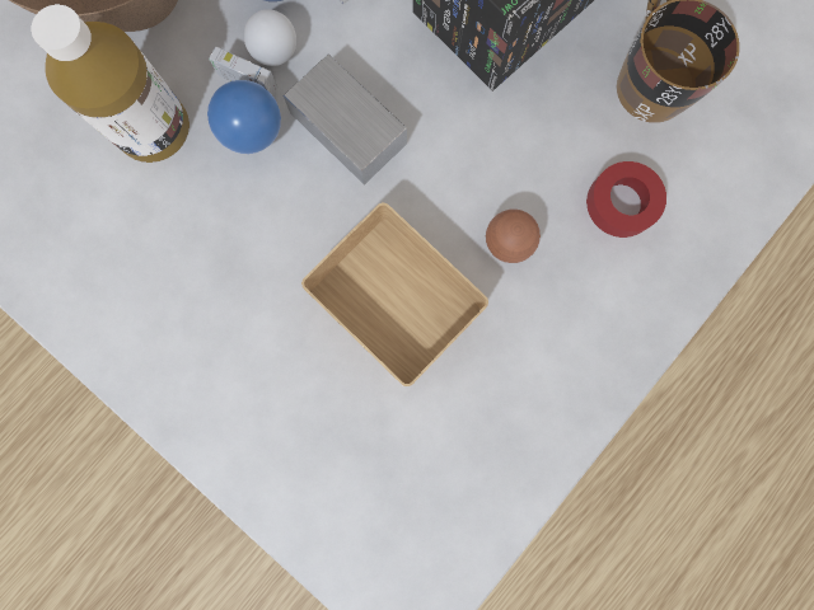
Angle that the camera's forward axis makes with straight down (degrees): 8°
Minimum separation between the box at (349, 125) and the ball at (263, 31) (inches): 1.1 in
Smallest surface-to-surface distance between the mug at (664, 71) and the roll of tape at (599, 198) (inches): 1.7 in
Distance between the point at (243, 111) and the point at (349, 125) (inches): 3.2 in
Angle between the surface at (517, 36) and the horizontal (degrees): 90°
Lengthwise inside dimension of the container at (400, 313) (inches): 4.3 in
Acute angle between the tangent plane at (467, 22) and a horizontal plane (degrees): 90°
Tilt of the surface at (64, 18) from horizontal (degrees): 0°
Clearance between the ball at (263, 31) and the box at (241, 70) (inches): 0.3 in
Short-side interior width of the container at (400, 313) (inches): 3.4 in
